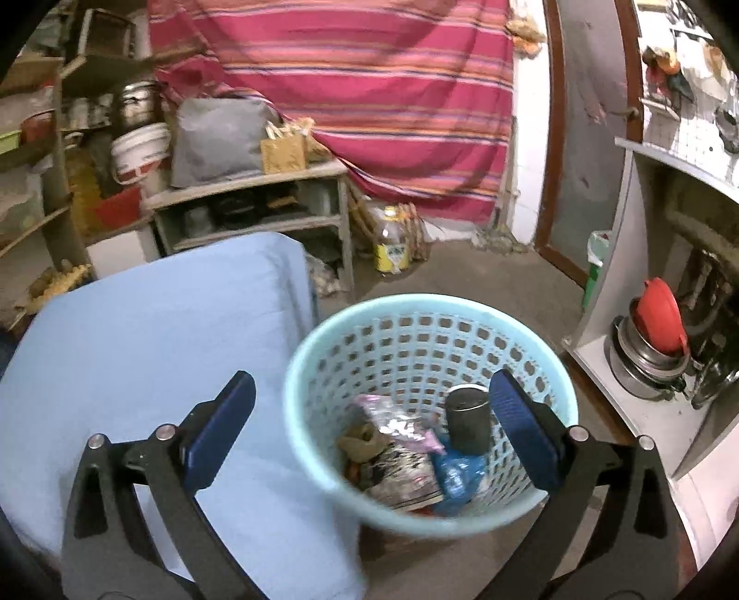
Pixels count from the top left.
Locate the blue bag with one point.

x=455, y=476

How much distance separates the camera from the dark ribbed cup (inches)? Tell me briefly.

That's 11.1 inches.

Would you say the light blue plastic basket seen at x=416, y=303 lies more than 8.5 inches from where the camera is? True or false?

true

